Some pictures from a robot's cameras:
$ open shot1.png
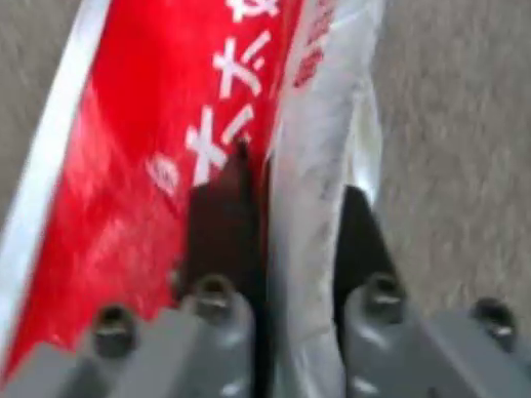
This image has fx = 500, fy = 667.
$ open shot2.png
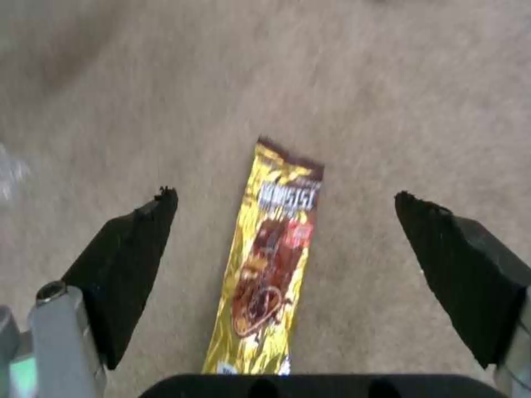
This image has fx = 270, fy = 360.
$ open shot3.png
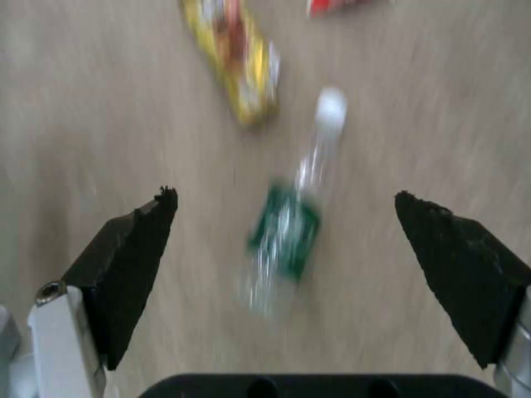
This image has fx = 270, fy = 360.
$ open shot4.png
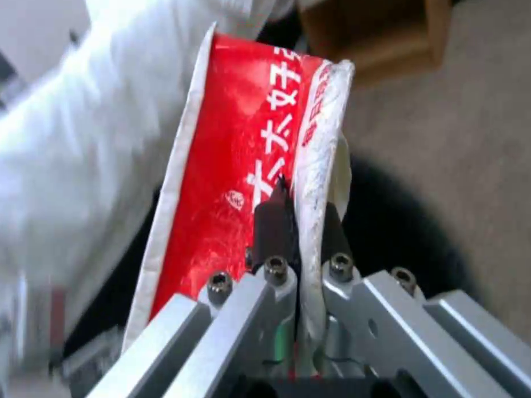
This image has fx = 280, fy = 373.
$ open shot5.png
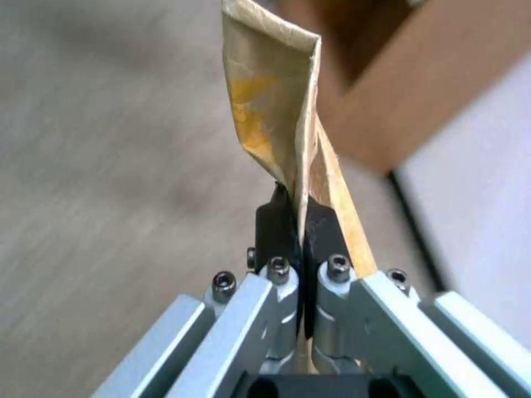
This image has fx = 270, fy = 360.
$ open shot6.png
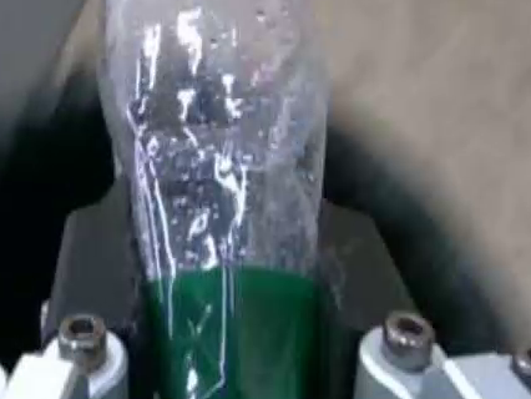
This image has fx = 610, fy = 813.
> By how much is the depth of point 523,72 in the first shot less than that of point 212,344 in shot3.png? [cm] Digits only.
11.8
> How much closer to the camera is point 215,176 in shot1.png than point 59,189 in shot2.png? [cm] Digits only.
12.0
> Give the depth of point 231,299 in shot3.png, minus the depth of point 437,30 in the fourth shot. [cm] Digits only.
-54.0
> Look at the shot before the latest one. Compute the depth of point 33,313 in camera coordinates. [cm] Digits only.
20.0
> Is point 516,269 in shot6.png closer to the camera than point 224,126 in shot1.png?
No
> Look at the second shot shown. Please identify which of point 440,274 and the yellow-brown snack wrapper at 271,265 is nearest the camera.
point 440,274
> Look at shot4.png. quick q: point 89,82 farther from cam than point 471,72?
No
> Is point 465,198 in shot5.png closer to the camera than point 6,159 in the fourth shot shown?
No
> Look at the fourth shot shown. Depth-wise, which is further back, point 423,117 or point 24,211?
point 423,117
